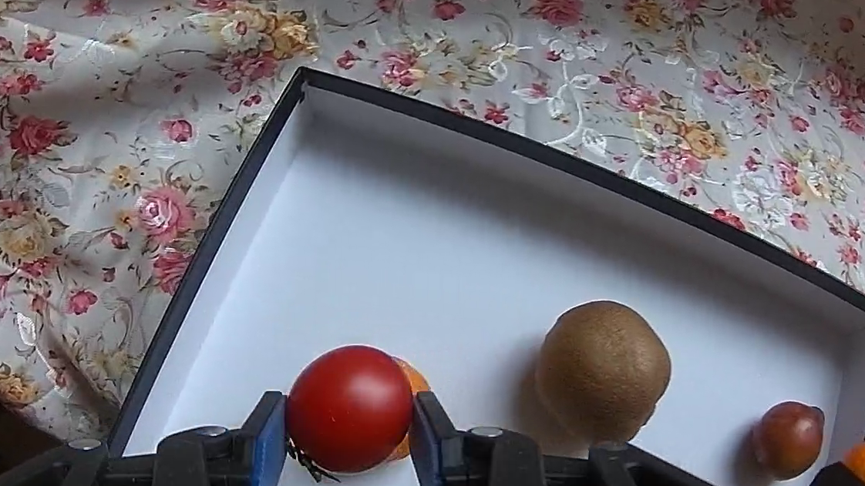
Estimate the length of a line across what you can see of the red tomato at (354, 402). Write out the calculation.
True size ~ 3.3 cm
Opposite edges: (307, 455), (393, 360)
Size in the image = sqrt((393 - 307)**2 + (455 - 360)**2) = 128 px
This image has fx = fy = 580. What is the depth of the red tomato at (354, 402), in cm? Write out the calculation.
Depth = focal length * true size / size in the image = 580 * 3.3 / 128 = 15.0 cm
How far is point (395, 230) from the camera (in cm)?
26.0
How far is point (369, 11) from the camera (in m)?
0.29
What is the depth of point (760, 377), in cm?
22.3
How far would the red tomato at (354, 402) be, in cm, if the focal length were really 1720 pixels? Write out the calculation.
Depth = focal length * true size / size in the image = 1720 * 3.3 / 128 = 44.3 cm
